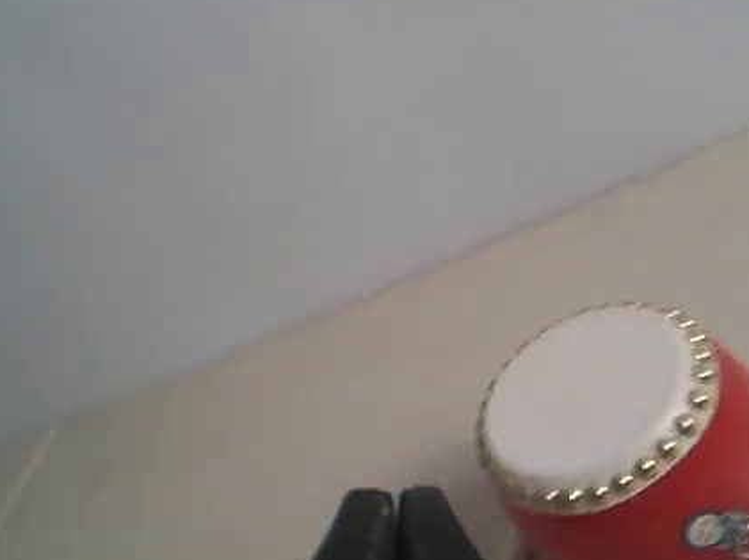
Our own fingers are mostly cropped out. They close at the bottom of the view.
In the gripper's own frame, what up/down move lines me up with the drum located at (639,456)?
down by 11.0 cm
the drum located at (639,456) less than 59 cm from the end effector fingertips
yes
